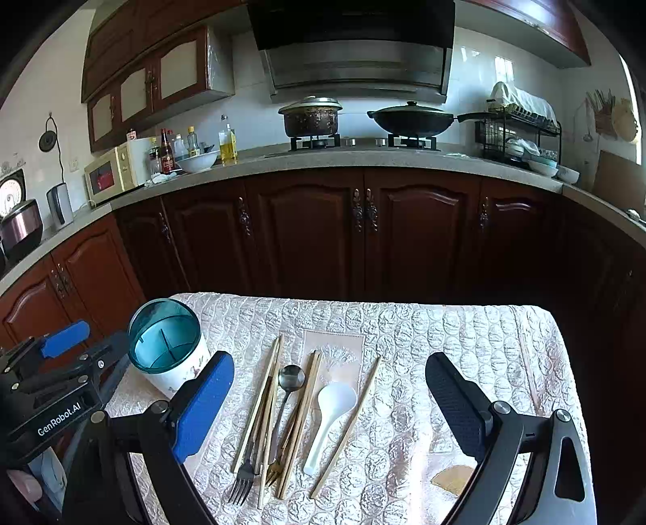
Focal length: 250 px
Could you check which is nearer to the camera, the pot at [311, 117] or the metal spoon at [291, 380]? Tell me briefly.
Closer: the metal spoon
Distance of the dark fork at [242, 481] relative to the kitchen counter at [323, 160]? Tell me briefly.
Around 78.6 centimetres, point to point.
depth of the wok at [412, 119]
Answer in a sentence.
It's about 73.5 centimetres away.
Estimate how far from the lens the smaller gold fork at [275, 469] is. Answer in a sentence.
The camera is 24.6 centimetres from the smaller gold fork at [275, 469].
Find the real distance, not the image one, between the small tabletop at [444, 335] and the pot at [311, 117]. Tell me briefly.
~84.5 centimetres
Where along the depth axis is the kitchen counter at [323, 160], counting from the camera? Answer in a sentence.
It's 69.1 centimetres away.
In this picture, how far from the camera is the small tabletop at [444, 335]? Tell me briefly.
37.4 centimetres or so.
